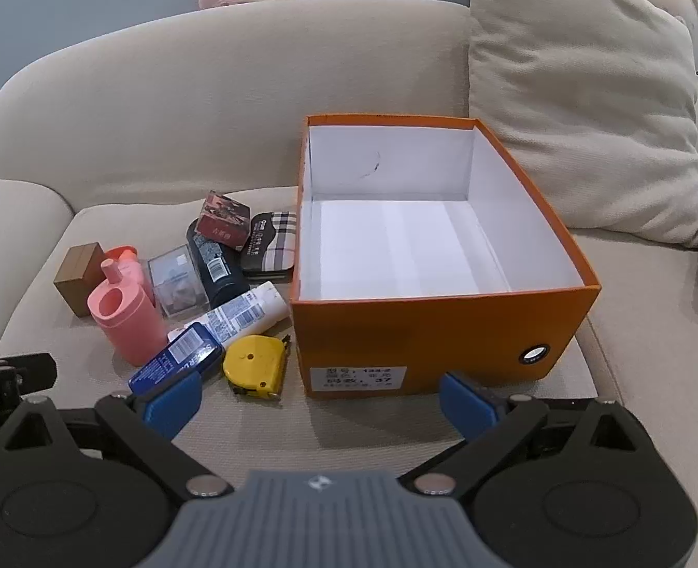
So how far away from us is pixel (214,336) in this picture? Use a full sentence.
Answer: Looking through the camera, pixel (214,336) is about 34.4 centimeters away.
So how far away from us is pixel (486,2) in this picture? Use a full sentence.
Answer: Looking through the camera, pixel (486,2) is about 41.3 centimeters away.
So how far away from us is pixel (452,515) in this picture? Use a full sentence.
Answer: Looking through the camera, pixel (452,515) is about 5.0 centimeters away.
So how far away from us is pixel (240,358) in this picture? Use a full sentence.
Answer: Looking through the camera, pixel (240,358) is about 33.0 centimeters away.
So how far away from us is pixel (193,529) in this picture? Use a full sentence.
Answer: Looking through the camera, pixel (193,529) is about 4.5 centimeters away.
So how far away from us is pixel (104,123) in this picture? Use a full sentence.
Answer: Looking through the camera, pixel (104,123) is about 52.5 centimeters away.
